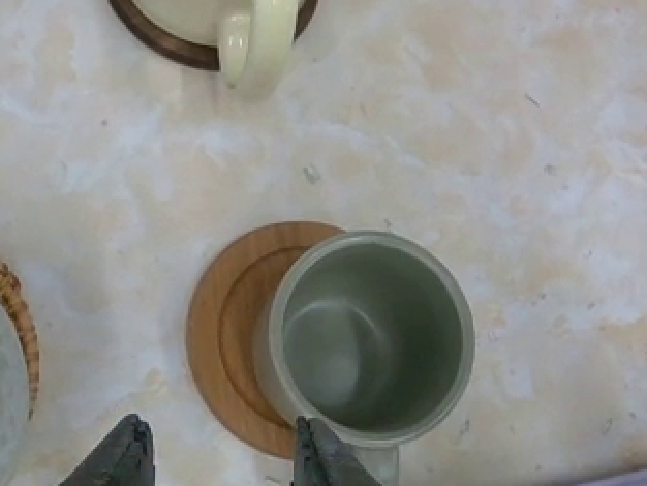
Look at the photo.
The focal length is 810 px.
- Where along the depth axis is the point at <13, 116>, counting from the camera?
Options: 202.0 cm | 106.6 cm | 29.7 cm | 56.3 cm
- 29.7 cm
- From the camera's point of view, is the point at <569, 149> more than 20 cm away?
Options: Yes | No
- Yes
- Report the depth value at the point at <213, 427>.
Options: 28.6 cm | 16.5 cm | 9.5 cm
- 28.6 cm
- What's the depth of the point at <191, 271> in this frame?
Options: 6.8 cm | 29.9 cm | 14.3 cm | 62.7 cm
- 29.9 cm
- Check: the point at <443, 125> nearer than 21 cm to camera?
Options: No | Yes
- No
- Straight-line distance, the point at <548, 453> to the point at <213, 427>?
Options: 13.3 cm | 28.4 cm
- 13.3 cm
